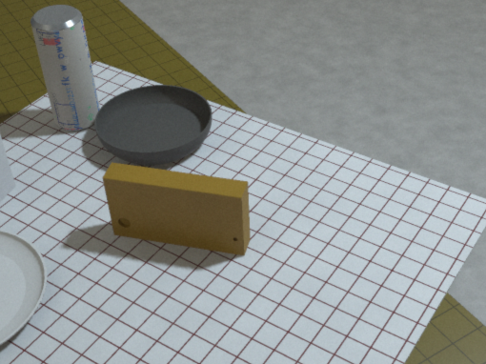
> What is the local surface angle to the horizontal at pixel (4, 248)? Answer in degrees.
18
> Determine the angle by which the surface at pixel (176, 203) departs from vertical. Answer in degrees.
0
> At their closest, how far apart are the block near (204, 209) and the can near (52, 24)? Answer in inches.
6.3
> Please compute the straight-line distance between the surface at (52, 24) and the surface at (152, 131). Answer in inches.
6.2
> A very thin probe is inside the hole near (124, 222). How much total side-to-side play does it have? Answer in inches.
0.5
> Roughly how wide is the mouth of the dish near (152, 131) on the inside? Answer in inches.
4.9
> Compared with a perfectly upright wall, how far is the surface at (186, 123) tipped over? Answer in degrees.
90
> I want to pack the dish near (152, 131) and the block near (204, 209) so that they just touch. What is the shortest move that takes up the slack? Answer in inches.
2.9
